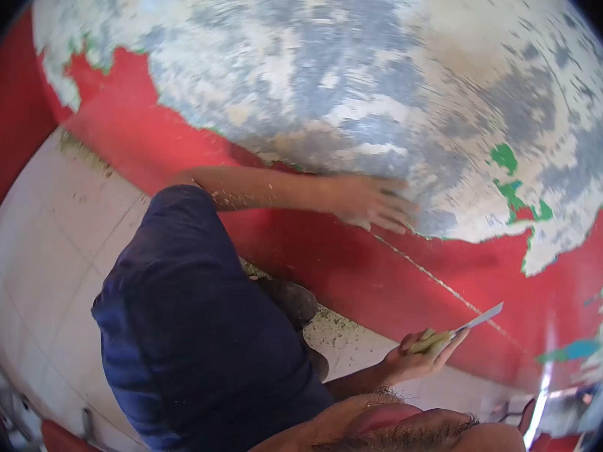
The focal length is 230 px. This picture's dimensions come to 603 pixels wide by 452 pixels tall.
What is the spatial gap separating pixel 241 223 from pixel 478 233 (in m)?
0.806

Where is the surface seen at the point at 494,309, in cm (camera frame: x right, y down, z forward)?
(31.1, 13.0, 25.5)

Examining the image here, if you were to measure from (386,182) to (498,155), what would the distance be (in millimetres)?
180

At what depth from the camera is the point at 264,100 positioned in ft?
1.033

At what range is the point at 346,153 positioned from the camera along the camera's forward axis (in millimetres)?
337

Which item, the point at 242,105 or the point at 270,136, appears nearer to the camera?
the point at 242,105

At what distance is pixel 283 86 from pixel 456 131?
0.238m

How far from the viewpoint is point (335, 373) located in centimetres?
83.4

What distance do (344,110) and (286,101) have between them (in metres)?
0.087

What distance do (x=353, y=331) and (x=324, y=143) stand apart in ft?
2.953

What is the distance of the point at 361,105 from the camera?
0.263m

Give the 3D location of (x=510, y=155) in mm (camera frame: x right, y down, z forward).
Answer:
(266, -94, 193)

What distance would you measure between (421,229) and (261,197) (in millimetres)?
284

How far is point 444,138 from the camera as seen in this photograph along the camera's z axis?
0.239 meters

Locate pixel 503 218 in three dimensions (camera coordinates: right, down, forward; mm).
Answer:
(321, -16, 265)

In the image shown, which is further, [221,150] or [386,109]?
[221,150]

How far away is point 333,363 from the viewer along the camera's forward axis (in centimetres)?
88.5

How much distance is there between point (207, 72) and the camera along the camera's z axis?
301 mm

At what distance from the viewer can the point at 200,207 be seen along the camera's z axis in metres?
0.254

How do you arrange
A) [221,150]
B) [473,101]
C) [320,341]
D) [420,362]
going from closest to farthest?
[473,101]
[420,362]
[221,150]
[320,341]

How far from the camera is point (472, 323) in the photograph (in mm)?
270

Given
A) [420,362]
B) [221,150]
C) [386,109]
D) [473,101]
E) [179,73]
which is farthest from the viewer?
[221,150]

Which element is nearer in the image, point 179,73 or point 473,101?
point 473,101
